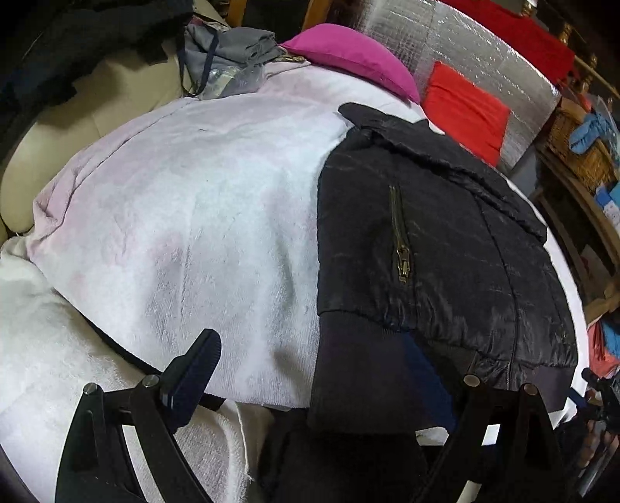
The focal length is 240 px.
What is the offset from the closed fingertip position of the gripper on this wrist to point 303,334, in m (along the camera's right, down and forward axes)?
(-0.005, 0.016, 0.039)

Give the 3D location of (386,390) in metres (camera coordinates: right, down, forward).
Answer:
(0.047, 0.077, 0.128)

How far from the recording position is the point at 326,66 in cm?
50.4

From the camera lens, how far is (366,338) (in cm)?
14.3

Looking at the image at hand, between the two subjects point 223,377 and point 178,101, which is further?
point 178,101

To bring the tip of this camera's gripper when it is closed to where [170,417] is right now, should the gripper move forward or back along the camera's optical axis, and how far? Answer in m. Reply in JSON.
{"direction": "back", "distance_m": 0.075}

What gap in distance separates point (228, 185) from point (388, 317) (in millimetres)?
206

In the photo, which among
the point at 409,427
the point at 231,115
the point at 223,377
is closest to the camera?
the point at 409,427

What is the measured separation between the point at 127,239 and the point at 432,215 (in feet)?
1.060

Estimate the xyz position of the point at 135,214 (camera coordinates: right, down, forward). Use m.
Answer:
(-0.179, -0.052, 0.193)

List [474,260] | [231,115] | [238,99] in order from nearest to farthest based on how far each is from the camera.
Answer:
[474,260] < [231,115] < [238,99]

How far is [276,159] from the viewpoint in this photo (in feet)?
0.915

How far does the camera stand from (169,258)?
18.1cm

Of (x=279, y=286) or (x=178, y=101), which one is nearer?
(x=279, y=286)

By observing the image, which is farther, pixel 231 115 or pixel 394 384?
pixel 231 115

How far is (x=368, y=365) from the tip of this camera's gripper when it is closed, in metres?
0.045

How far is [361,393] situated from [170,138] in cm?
39.7

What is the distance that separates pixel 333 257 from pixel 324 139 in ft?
0.822

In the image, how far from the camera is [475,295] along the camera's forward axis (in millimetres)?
185

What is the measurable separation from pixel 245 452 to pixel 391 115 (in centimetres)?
51.5

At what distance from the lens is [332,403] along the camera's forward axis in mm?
119

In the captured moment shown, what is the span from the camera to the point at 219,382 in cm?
14.7

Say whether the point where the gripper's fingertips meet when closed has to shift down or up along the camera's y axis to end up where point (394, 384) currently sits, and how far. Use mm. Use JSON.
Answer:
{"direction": "down", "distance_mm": 41}

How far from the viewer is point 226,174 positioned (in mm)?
248

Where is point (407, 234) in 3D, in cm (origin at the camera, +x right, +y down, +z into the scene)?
(9.0, -2.8, 20.6)

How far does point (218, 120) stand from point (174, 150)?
0.118m

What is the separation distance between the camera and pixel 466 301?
176mm
